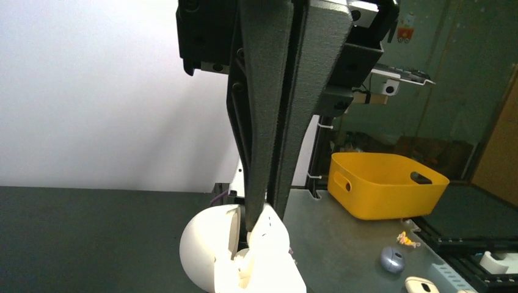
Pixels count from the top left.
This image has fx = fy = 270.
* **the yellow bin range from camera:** 0.651 m.
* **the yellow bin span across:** 0.315 m.
